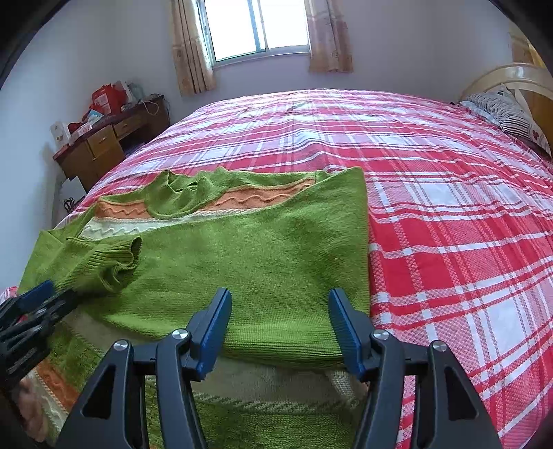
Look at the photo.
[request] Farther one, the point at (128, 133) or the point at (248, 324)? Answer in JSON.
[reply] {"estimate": "point at (128, 133)"}
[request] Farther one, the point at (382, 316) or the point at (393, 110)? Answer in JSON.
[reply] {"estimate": "point at (393, 110)"}
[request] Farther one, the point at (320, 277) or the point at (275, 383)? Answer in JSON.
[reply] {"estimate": "point at (320, 277)"}
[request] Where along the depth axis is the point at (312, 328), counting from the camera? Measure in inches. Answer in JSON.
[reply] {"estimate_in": 4.3}
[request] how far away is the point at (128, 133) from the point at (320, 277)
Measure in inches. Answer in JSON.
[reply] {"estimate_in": 76.8}
